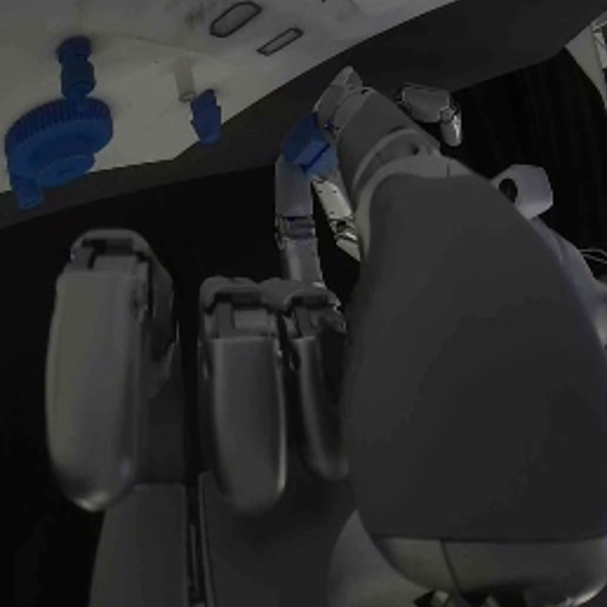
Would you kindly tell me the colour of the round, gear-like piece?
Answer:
The round, gear-like piece is blue.
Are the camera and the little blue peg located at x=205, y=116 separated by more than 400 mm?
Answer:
no
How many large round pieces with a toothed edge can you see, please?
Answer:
Just one
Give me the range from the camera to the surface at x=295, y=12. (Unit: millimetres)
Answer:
125
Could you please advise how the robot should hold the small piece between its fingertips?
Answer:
Gently but firmly, with the fingertips
